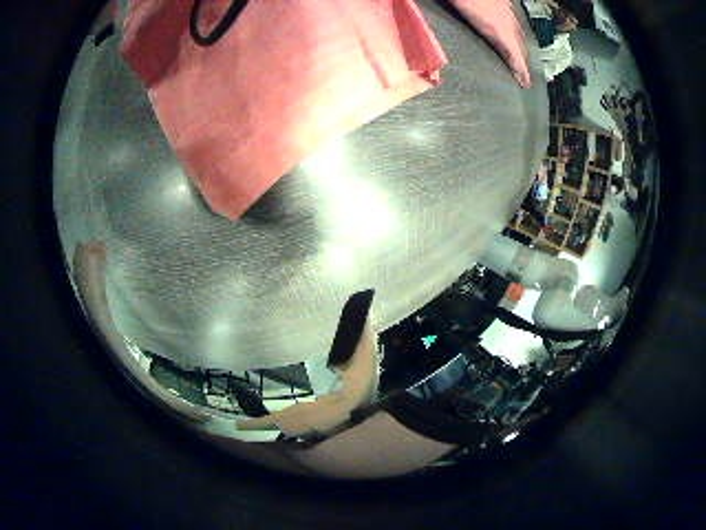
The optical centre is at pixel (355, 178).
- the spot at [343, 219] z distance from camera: 98 mm
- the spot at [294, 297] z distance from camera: 97 mm
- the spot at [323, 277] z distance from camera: 102 mm
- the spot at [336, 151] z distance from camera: 87 mm
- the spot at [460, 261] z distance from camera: 185 mm
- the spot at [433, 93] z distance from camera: 105 mm
